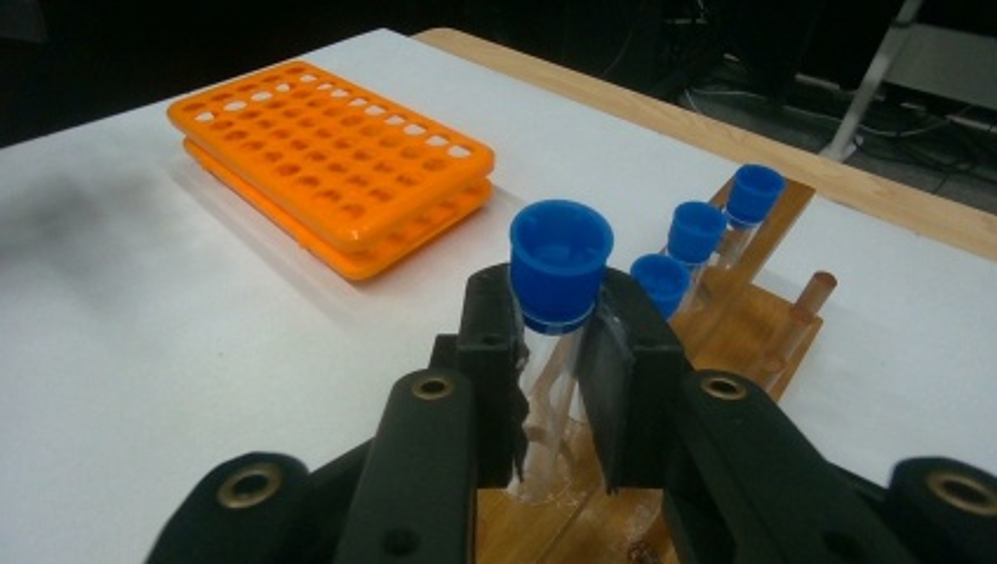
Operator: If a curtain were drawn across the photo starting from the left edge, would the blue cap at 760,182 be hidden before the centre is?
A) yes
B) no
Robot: B
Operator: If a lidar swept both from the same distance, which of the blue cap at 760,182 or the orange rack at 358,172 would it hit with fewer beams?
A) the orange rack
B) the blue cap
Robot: B
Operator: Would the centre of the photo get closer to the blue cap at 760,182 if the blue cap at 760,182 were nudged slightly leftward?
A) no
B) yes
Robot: B
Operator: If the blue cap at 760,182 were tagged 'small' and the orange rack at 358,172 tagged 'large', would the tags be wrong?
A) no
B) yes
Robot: A
